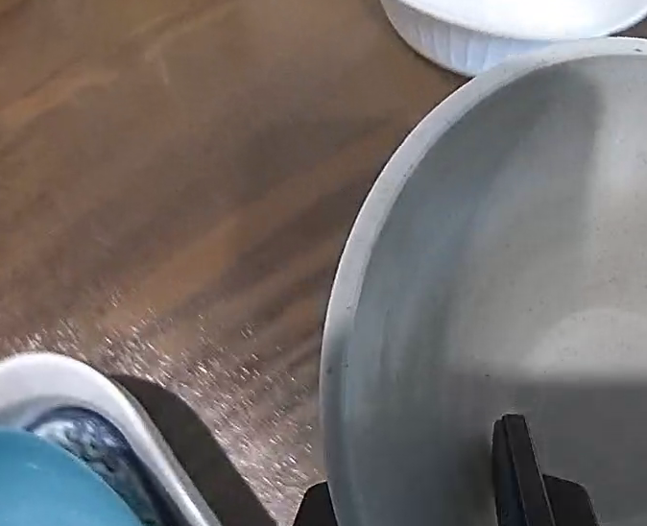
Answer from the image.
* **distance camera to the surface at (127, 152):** 21 centimeters
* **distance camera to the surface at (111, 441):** 16 centimeters
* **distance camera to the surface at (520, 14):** 22 centimeters
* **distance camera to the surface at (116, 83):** 23 centimeters
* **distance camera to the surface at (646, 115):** 12 centimeters
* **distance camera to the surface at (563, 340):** 14 centimeters
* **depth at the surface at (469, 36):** 16 centimeters
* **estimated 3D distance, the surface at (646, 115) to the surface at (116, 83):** 20 centimeters
